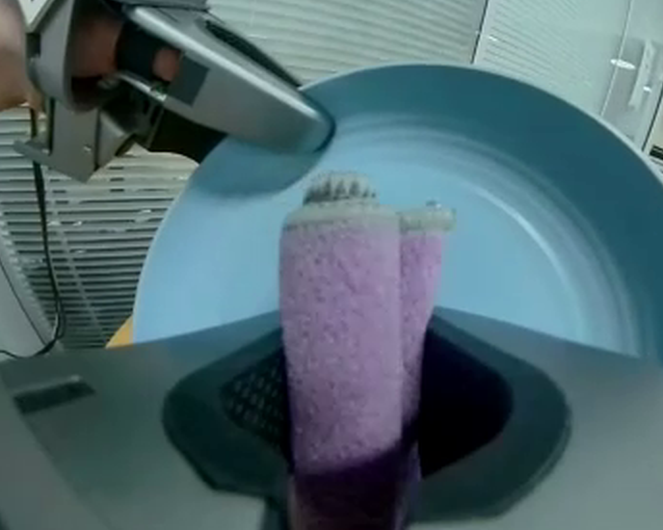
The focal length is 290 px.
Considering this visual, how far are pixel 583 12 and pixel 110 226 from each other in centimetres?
154.5

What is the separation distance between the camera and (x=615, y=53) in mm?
702

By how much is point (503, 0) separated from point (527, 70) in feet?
0.814

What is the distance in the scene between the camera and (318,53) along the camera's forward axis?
440mm

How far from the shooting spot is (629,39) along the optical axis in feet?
2.243

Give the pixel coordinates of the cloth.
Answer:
(342, 336)

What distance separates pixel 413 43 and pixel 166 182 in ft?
1.941

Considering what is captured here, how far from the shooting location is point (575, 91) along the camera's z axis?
750 millimetres

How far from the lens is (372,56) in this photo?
18.67 inches

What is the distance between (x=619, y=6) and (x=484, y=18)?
1.007 metres

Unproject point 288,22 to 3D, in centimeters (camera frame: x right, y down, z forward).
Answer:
(-9.3, -40.8, 38.6)

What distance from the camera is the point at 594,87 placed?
0.786 metres

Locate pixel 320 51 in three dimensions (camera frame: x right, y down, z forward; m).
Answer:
(-0.032, -0.388, 0.439)

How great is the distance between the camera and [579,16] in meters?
0.519

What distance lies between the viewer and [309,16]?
38.8cm

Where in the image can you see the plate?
(573, 220)
